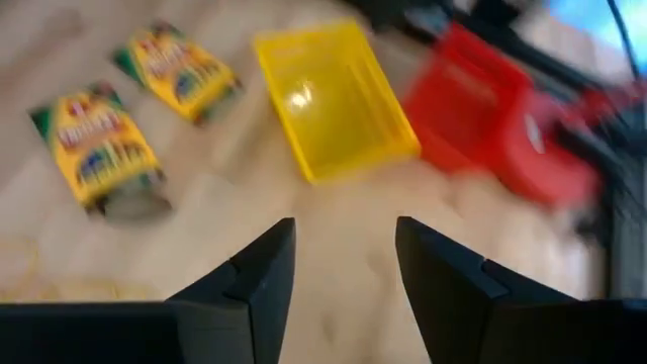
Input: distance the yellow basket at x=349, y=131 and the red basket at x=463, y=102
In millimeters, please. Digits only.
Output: 161
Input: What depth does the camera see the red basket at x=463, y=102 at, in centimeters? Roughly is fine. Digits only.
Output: 41
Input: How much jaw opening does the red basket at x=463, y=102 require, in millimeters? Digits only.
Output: 112
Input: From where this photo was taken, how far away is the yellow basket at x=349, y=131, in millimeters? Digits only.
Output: 366
